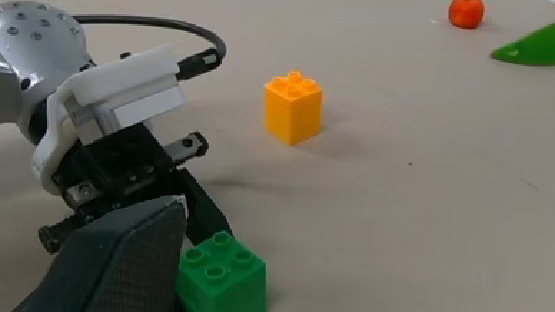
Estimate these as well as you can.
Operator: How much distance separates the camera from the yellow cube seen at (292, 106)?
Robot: approximately 0.380 m
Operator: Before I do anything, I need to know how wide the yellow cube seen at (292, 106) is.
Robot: approximately 0.040 m
